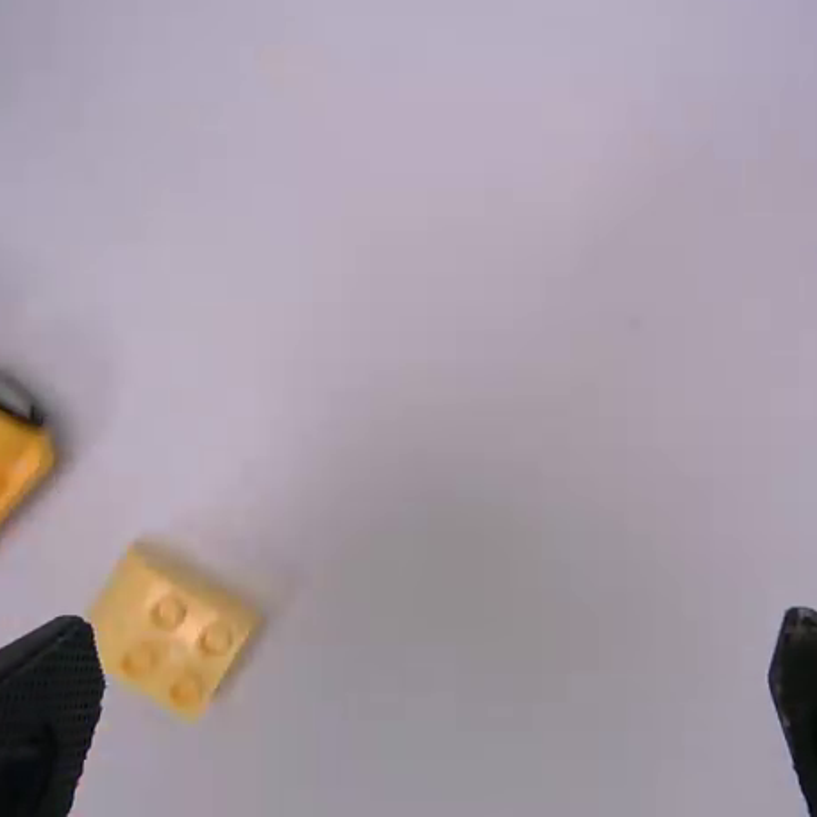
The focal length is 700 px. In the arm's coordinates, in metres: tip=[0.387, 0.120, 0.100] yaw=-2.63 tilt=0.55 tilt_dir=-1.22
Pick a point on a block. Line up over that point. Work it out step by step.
Block: pixel (174, 628)
Spot straight below the gripper: (395, 541)
Gap right in the picture ≈ -0.065 m
Gap up in the picture ≈ -0.022 m
Picture right, in the arm's axes = (cos(yaw), sin(yaw)) = (cos(-2.63), sin(-2.63)) = (-0.872, -0.490)
Picture up, in the arm's axes = (-sin(yaw), cos(yaw)) = (0.490, -0.872)
Move = gap right × picture right + gap up × picture up = -0.065 × (-0.872, -0.490) + (-0.022) × (0.490, -0.872) = (0.046, 0.051) m
New position = tip + move = (0.387, 0.120) + (0.046, 0.051) = (0.433, 0.171) m
Length of the move = √(0.046² + 0.051²) = 0.069 m
Already lined up (within 0.02 m)? 0.069 ≥ 0.02, so no
